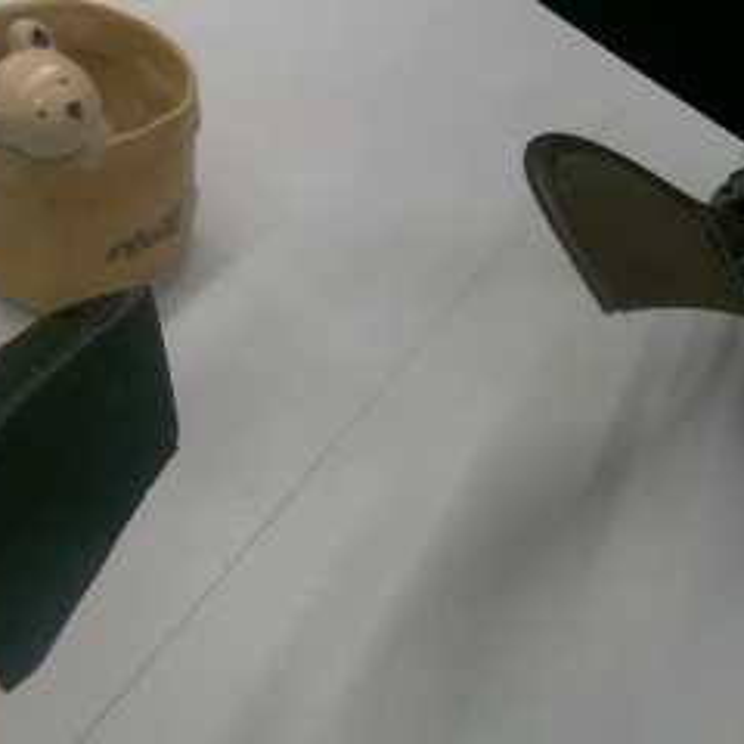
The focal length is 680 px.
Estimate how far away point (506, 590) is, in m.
0.25
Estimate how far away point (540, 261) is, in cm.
35.7
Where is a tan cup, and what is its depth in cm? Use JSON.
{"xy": [69, 234], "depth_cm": 21.3}
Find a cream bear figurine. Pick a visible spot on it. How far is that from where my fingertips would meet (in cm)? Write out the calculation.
Where the fingertips would meet: at (494, 343), depth ≈ 10.8 cm
Cream bear figurine: at (38, 116), depth ≈ 17.2 cm
Ahead = object depth - fingertip depth = 17.2 - 10.8 = 6.4 cm
Right of the fingertips ≈ -11.5 cm
Down from the fingertips ≈ -6.2 cm
Straight-line distance = √(ahead² + right² + down²) = √(6.4² + (-11.5)² + (-6.2)²) = 14.5 cm
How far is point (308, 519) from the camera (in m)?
0.24
